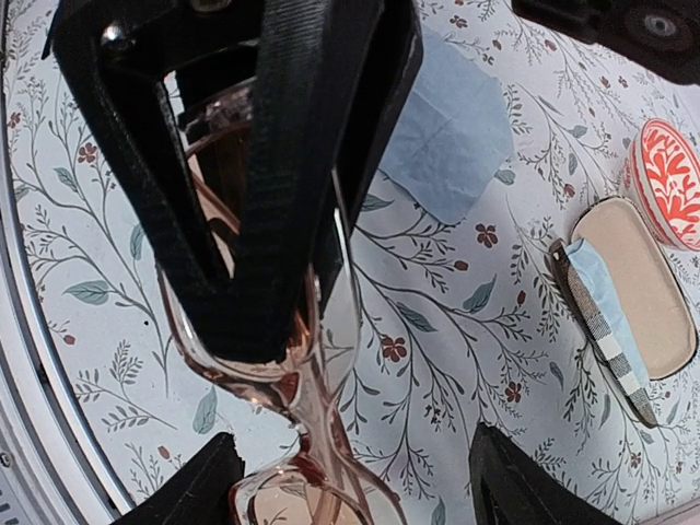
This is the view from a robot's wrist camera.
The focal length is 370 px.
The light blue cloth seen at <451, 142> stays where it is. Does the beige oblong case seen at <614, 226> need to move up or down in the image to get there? up
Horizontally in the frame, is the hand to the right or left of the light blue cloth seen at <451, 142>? left
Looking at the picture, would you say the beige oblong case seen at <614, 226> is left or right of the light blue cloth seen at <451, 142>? right
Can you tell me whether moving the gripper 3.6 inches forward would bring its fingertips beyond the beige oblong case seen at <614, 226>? No
